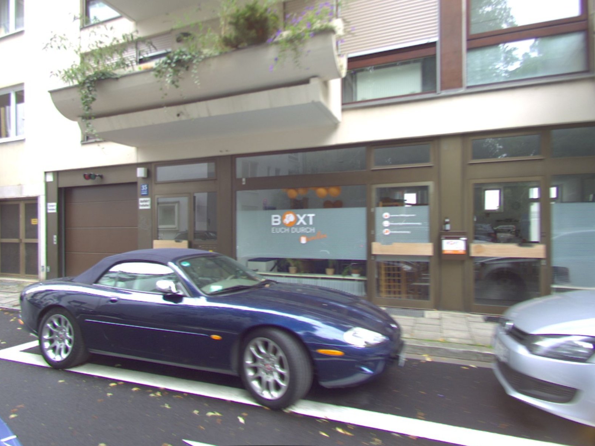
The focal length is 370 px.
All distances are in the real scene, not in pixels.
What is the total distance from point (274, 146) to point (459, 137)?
3159 millimetres

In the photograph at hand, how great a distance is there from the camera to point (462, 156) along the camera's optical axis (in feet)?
19.8

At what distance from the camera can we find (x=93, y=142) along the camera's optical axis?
8.64 m

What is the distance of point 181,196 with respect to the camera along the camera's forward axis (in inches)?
309

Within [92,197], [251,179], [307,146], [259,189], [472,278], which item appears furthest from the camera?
[92,197]

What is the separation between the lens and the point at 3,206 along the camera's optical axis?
10.3m

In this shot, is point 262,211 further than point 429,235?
Yes

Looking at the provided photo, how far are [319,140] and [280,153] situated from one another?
0.81m

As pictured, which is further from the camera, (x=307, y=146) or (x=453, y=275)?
(x=307, y=146)

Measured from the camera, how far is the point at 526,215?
14.6 meters

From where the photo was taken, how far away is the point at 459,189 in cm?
604

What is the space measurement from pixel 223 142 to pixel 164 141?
1320 mm

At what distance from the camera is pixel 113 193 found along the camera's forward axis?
877cm

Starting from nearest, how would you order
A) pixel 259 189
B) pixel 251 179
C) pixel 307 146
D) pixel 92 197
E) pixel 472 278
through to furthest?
pixel 472 278 → pixel 307 146 → pixel 259 189 → pixel 251 179 → pixel 92 197

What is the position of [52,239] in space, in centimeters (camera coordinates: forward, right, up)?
(920, -632, -41)

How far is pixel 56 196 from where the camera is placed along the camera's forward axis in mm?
9162

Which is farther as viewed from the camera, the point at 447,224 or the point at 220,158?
the point at 220,158

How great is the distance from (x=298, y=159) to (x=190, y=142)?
7.59 feet

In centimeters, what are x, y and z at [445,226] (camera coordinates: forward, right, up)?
(616, 237, -6)

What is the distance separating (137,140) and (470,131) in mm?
6238

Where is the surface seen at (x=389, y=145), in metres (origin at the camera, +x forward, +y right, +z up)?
(6.43, 1.56, 1.29)

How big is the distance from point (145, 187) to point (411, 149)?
18.7 ft

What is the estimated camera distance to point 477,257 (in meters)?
5.93
